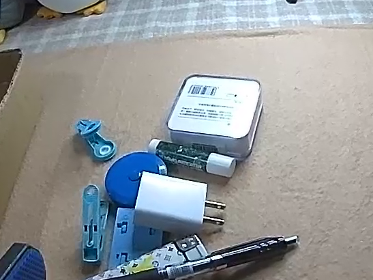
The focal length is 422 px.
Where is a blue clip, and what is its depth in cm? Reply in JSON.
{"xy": [96, 139], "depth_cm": 35.9}
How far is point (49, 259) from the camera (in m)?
0.29
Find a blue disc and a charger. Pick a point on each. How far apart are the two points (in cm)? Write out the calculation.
Blue disc: pixel (125, 180), depth ≈ 31.4 cm
Charger: pixel (174, 202), depth ≈ 27.8 cm
Gap in the image plane ≈ 4.2 cm
Depth gap = 31.4 − 27.8 = 3.6 cm
Distance = √(gap in the image plane² + depth gap²) = √(4.2² + 3.6²) = 5.5 cm
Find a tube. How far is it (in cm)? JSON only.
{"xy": [194, 156], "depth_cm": 32.2}
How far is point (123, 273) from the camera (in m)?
0.26
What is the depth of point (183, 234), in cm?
28.4
